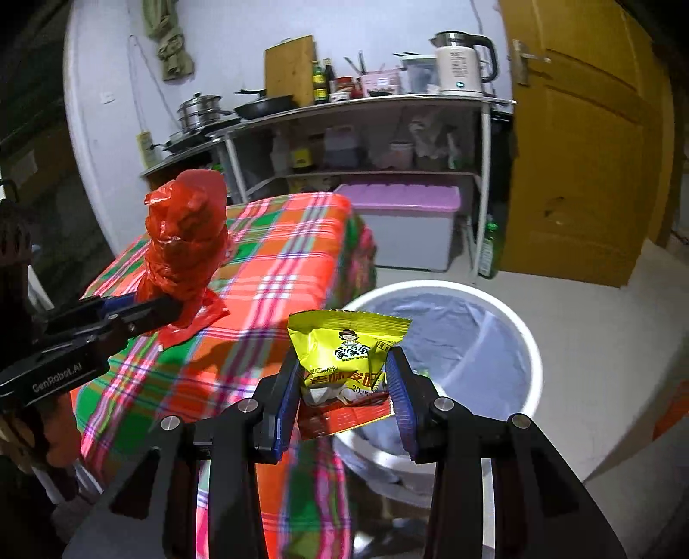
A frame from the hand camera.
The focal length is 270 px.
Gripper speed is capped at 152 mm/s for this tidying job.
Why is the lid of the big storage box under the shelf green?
It isn't green; the lid is pinkish purple.
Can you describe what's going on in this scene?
A black gripper is holding a small, shiny packet in front of a round, lined bin, beside a table with a plaid cloth. Another gripper at the left holds a crumpled red plastic bag. Behind them are a shelf of kitchen items, a storage box and a wooden door.
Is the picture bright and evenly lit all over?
No, the edges and corners are darker.
Camera-to-point <279, 235> range? Round it.
Roughly 41 cm.
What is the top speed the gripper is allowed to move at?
The gripper may move at up to 152 mm/s.
how much deeper in the frame is the white bin at pixel <530, 344> than the yellow snack packet at pixel <345, 344>
Round it.
Close to 12 cm.
